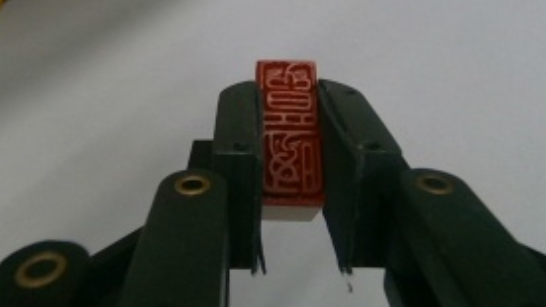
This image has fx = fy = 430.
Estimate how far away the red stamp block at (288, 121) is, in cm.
9.3
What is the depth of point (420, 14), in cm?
22.1
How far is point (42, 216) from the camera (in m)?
0.155
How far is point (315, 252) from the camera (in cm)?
15.5
